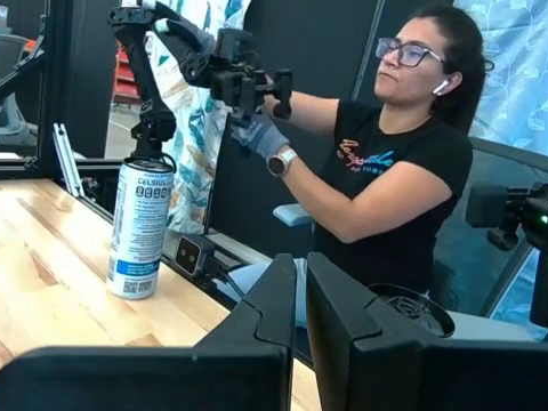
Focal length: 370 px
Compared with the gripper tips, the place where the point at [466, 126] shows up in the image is higher.
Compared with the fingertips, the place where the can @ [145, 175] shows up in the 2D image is higher.
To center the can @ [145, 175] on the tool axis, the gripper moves 0.137 m to the left and 0.045 m down.
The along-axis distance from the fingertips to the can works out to 0.283 m.
